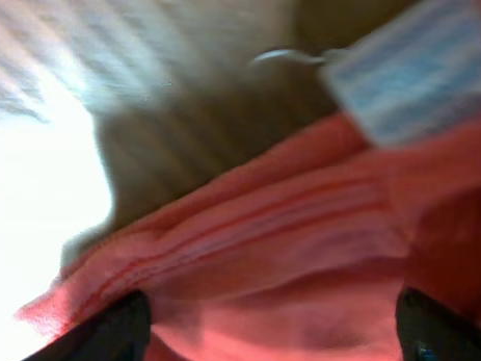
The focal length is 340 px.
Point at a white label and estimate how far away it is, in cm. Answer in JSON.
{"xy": [417, 68], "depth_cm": 7.8}
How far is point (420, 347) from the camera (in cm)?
8.2
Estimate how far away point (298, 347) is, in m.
0.113
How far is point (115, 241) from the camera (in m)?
0.089
